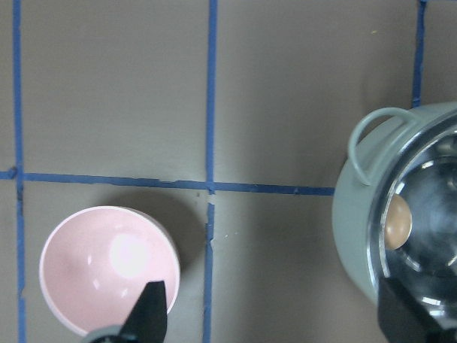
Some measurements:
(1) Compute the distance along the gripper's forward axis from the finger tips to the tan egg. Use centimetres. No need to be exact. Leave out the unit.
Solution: 22
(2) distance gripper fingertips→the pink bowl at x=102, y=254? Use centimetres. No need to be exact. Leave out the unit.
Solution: 36
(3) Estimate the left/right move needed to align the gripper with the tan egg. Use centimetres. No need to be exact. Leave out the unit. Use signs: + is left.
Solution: -16
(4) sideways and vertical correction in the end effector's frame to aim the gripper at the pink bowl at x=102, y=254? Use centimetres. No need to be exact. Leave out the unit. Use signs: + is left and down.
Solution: (20, 9)
